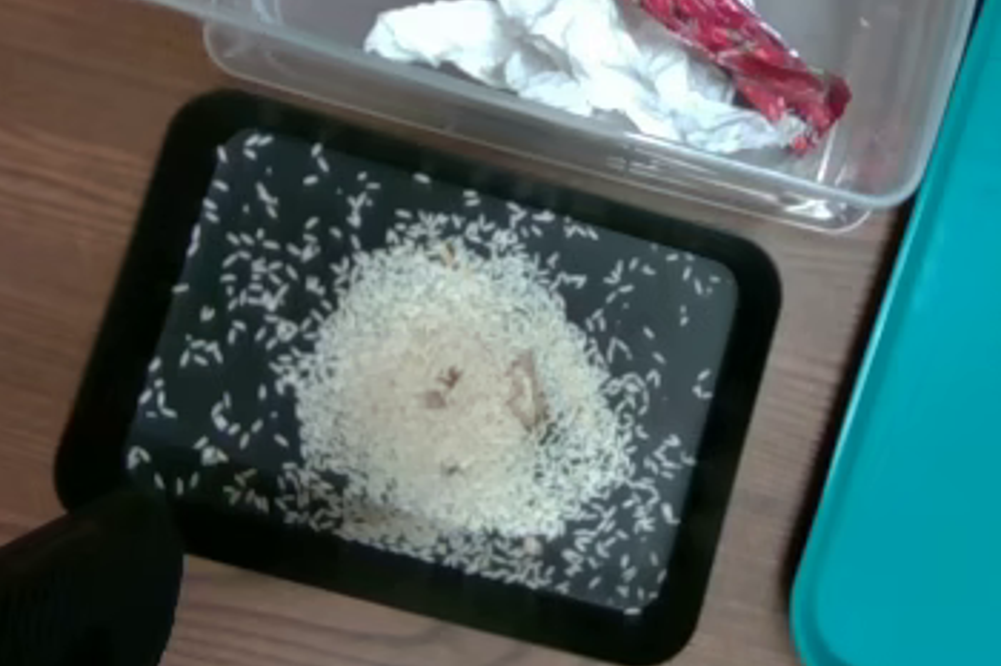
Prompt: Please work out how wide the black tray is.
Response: approximately 20.0 centimeters

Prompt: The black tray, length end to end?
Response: approximately 28.7 centimeters

